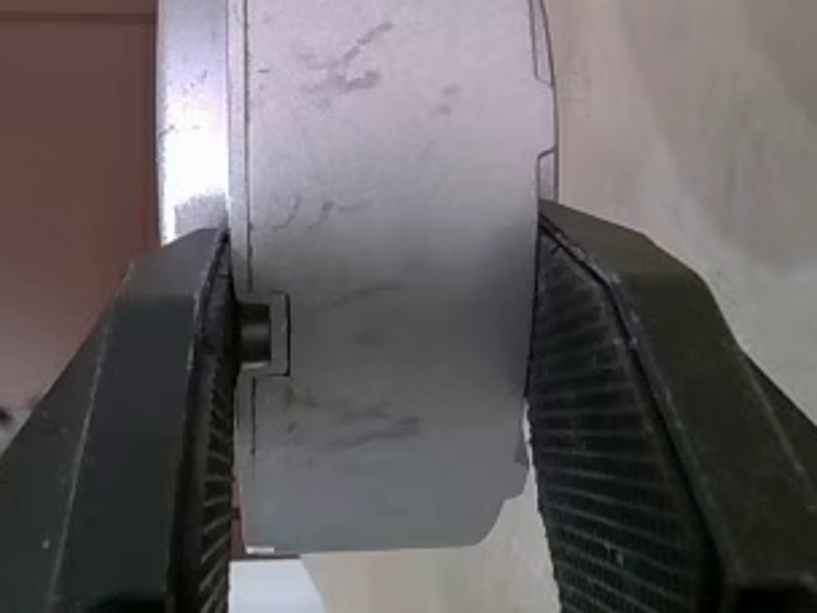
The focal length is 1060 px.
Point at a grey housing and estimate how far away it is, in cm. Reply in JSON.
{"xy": [358, 122], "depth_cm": 8.9}
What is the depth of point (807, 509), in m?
0.062
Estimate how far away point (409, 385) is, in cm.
9.4
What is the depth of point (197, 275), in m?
0.083
